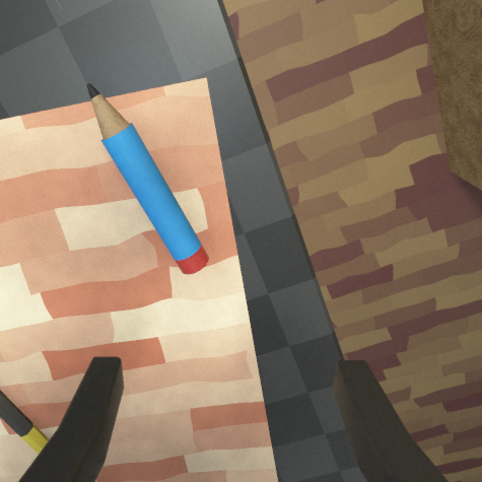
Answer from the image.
- gripper advance to level with the marker located at (148, 186): 3.2 inches
- the marker located at (148, 186) in-plane TCP correction: Left 1.2 inches and up 1.0 inches
- sideways offset of point (128, 232) from fingertips: Left 1.7 inches
- point (128, 232) approach depth from the fingertips: 3.8 inches
